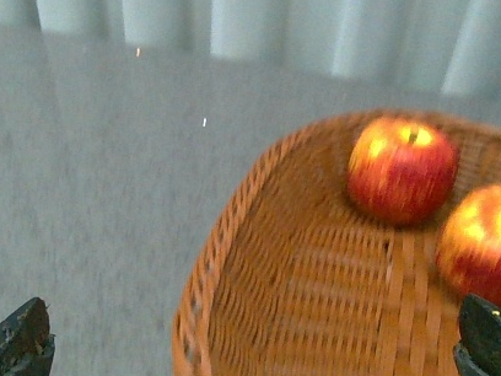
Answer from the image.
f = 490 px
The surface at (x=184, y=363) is 6.6 centimetres above the work surface.
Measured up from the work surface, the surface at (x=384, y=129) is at 8.3 centimetres.
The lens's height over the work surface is 24.9 centimetres.
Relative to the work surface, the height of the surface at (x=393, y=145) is 8.1 centimetres.
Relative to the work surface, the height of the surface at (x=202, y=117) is 0.0 centimetres.
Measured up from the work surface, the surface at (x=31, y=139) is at 0.0 centimetres.
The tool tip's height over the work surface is 17.1 centimetres.
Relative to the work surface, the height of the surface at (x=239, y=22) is 5.1 centimetres.
